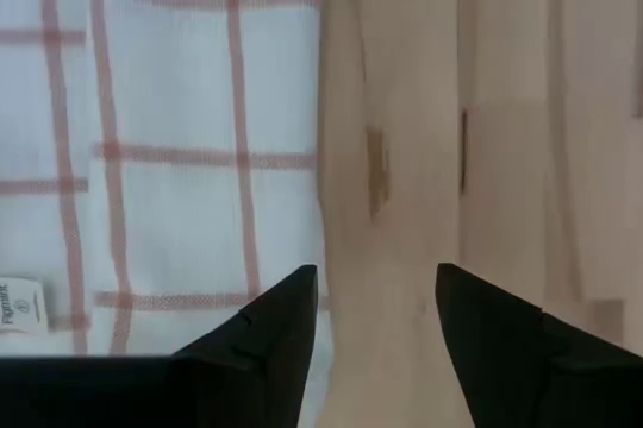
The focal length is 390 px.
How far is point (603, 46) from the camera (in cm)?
18.6
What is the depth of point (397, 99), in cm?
18.3
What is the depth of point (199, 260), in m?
0.185
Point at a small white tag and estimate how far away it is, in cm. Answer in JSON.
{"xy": [18, 302], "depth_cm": 18.2}
